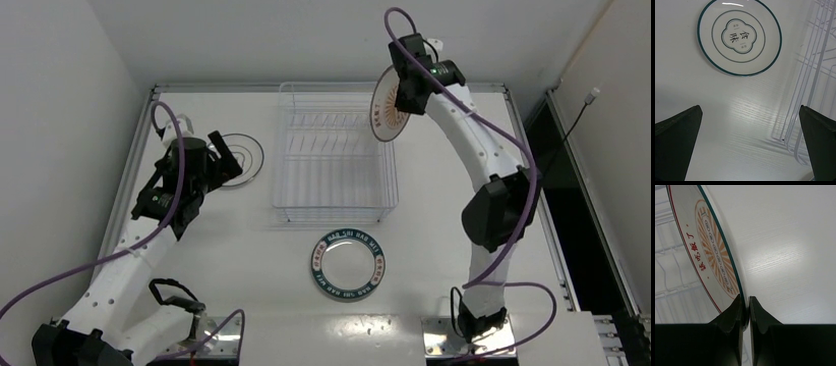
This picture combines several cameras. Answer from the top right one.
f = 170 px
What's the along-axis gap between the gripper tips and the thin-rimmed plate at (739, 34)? 238 mm
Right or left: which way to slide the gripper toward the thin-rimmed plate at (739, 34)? left
